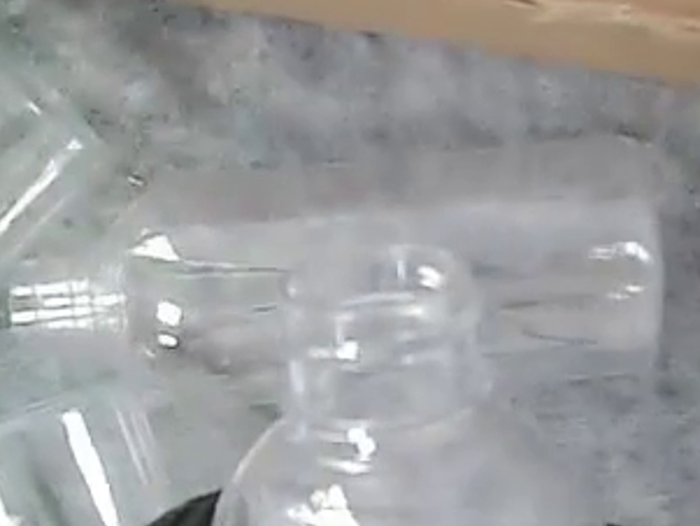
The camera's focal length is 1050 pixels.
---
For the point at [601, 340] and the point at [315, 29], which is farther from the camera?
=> The point at [315, 29].
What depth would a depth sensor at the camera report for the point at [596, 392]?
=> 20.4 cm.
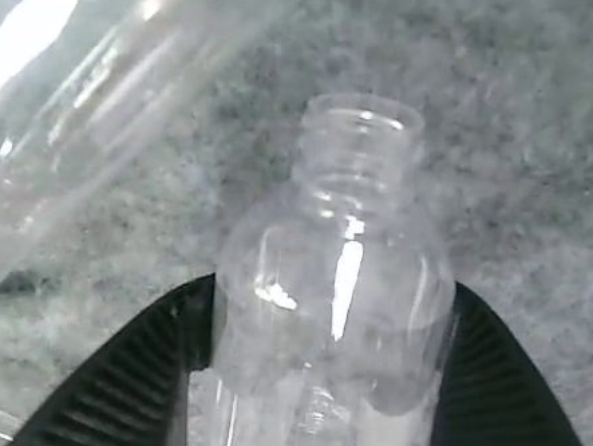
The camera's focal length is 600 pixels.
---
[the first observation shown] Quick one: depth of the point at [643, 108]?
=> 20.7 cm.
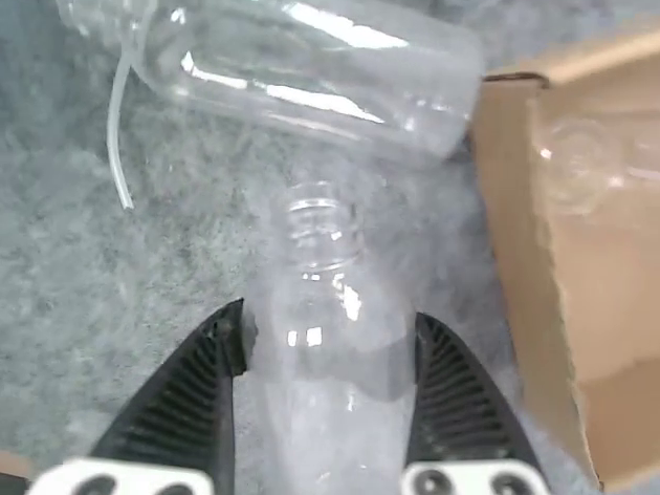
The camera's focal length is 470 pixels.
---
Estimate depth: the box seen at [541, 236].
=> 15.0 cm.
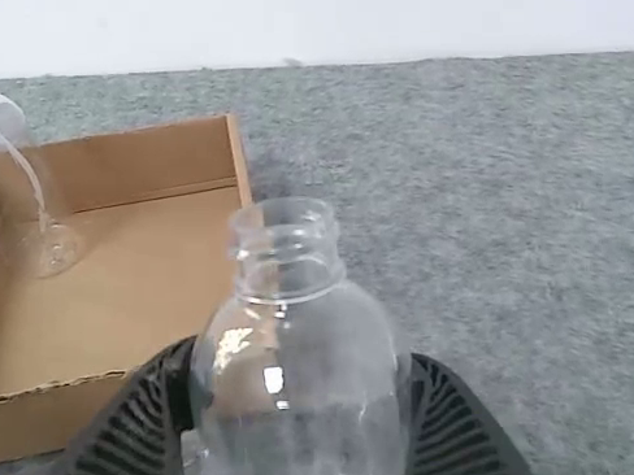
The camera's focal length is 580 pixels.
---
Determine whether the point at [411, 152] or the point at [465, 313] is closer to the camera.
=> The point at [465, 313].
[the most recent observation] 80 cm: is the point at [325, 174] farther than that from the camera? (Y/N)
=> N.
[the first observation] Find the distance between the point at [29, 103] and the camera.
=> 21.9 cm.
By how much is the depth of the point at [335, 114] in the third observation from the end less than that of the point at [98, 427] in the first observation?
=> 10.7 cm.
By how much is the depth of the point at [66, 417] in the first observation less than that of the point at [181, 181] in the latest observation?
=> 13.6 cm.
